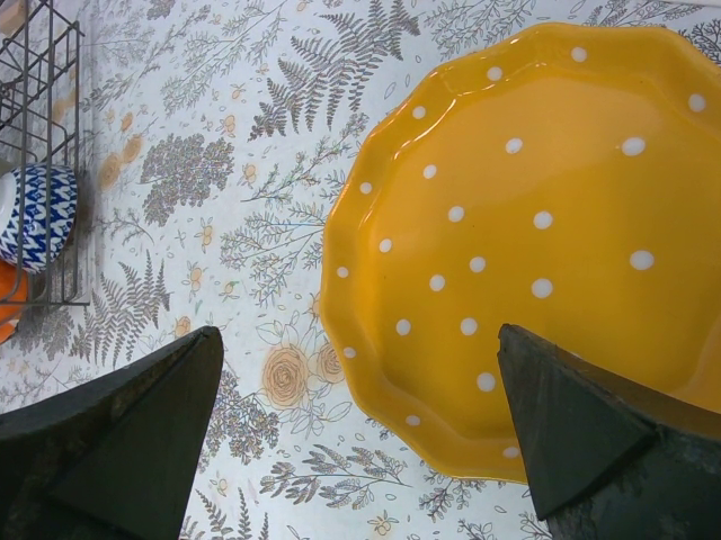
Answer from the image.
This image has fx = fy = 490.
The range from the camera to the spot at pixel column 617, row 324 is 0.179 m.
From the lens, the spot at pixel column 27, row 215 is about 0.446 m away.
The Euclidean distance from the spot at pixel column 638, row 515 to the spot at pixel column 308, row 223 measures 0.287 m.
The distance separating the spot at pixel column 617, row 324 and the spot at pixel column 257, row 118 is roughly 0.312 m.
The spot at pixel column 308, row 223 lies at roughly 0.340 m from the camera.
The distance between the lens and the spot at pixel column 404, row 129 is 0.256 m.
